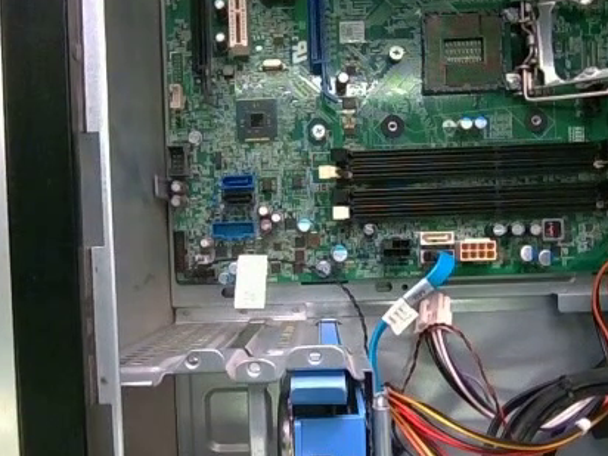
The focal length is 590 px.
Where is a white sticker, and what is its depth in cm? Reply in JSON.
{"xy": [248, 282], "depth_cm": 25.2}
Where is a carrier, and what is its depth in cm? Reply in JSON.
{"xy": [318, 405], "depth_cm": 17.2}
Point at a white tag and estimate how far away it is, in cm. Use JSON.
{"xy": [399, 318], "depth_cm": 26.2}
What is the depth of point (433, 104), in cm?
30.6
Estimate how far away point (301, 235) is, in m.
0.31
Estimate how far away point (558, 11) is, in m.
0.30
